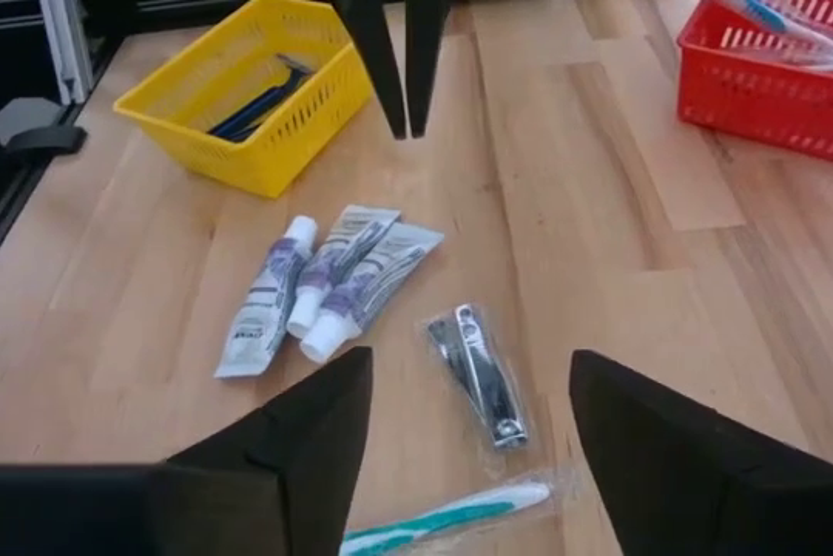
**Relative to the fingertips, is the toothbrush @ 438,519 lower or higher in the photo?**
Lower

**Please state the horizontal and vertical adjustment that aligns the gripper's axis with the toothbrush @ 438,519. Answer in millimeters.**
9 mm left, then 103 mm down

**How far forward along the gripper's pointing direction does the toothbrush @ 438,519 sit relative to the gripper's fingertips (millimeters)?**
About 57 mm

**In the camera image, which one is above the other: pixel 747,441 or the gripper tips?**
The gripper tips

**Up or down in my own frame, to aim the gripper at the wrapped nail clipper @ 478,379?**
Down

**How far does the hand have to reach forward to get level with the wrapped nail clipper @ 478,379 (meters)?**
About 0.109 m

